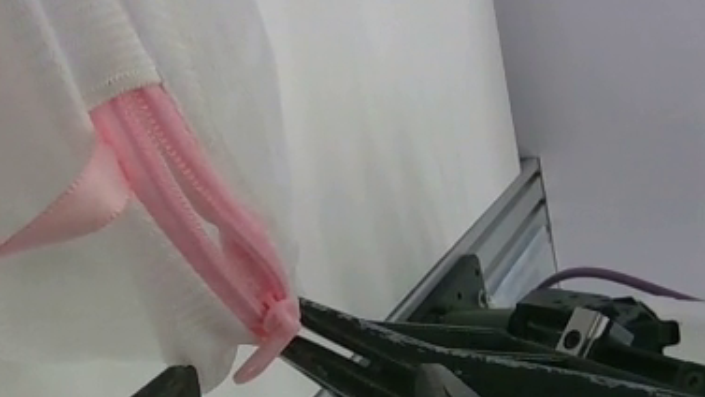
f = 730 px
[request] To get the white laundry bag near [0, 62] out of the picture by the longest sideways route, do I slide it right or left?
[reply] Right
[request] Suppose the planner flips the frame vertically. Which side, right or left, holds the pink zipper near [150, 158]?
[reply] Left
